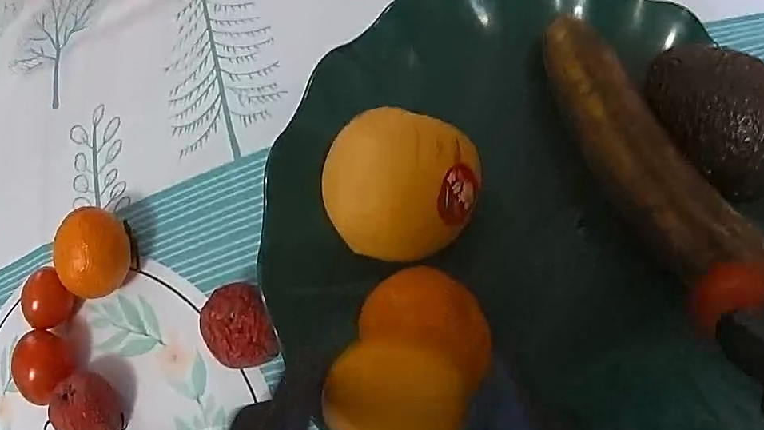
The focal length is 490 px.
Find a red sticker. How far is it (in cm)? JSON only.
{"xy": [456, 199], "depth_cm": 15.7}
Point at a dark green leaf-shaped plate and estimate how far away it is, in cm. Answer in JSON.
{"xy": [590, 325], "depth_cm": 17.8}
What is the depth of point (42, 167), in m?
0.23
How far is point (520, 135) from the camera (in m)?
0.20
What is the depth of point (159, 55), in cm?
24.0
